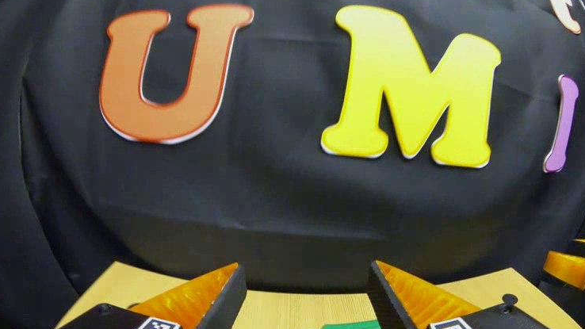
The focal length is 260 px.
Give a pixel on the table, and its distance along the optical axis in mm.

(x=252, y=319), 374 millimeters

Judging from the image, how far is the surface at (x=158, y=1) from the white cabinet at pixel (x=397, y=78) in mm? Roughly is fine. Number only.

White cabinet not visible.

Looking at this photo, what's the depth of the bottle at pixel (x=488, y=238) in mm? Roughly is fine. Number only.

Not in frame.

